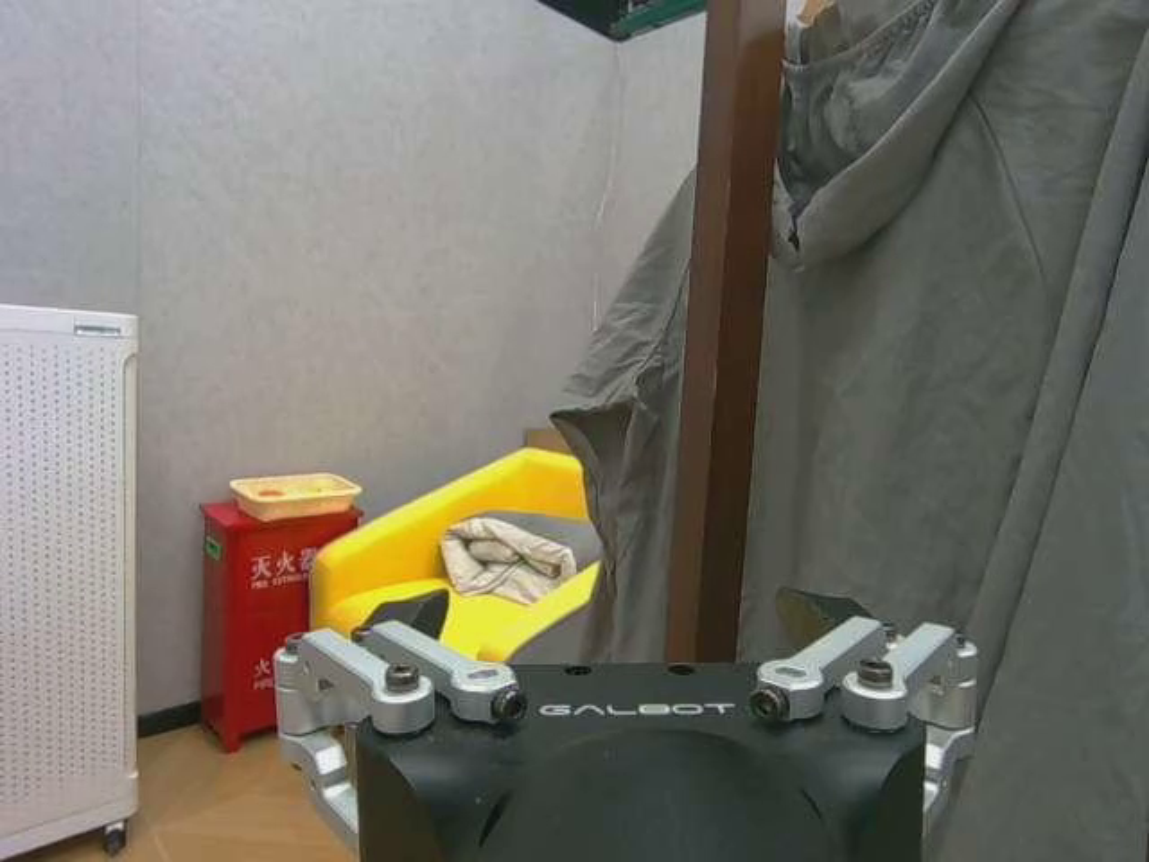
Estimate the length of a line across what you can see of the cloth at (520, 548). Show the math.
Actual size ≈ 23.4 cm
Opposite edges: (516, 600), (524, 514)
Size in pixels = sqrt((524 - 516)^2 + (600 - 514)^2) = 86 px
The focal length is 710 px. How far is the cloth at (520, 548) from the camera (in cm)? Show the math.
Distance = focal length * actual size / size in pixels = 710 * 23.4 / 86 = 193.2 cm
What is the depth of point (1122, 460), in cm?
30.9
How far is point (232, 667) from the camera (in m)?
1.68
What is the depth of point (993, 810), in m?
0.33
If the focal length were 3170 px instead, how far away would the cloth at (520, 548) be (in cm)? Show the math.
Distance = focal length * actual size / size in pixels = 3170 * 23.4 / 86 = 862.5 cm
